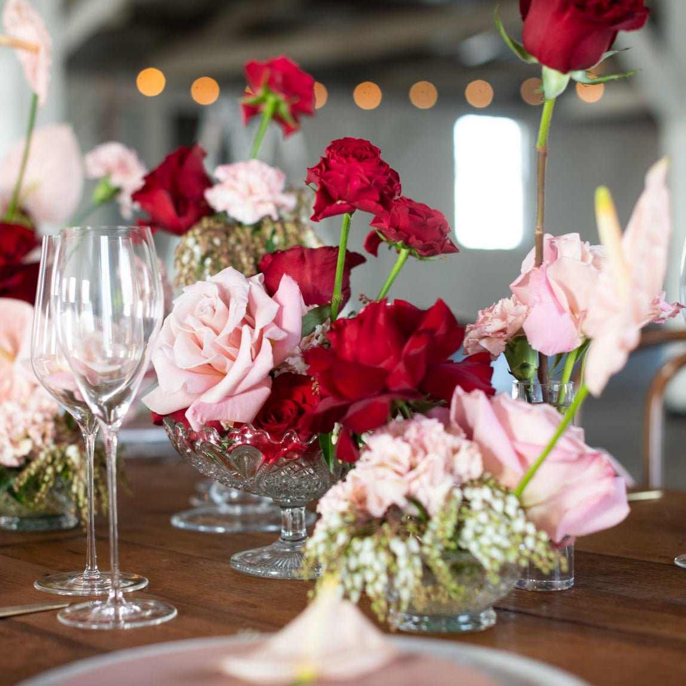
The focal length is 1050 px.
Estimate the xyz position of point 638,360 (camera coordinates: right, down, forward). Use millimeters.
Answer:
(2240, 131, 7945)

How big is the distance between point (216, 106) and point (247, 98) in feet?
24.2

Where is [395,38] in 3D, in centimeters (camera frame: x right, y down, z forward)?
(38, -220, 757)

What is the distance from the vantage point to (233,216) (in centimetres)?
122

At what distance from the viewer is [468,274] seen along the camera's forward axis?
32.0 feet

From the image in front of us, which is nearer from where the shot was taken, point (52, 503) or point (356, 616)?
point (356, 616)

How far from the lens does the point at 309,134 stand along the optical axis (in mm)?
9312

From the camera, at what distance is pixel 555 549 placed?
78 centimetres

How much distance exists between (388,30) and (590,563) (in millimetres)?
7026

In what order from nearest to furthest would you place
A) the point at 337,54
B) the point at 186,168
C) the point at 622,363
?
the point at 622,363
the point at 186,168
the point at 337,54

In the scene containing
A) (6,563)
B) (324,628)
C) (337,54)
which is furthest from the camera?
(337,54)

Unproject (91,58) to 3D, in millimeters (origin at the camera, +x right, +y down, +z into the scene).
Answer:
(-1852, -2096, 7723)

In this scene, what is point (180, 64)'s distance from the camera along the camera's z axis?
805 centimetres

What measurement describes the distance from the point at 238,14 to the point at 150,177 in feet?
21.3

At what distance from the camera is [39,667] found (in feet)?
2.16

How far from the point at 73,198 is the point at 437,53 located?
284 inches

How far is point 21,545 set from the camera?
3.51ft

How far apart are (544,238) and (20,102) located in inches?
166

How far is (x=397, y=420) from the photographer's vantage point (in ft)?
2.44

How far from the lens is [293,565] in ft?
3.01

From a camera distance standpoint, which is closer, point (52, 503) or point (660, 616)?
point (660, 616)

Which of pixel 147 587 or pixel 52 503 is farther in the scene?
pixel 52 503

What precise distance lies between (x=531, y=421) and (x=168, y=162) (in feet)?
2.23
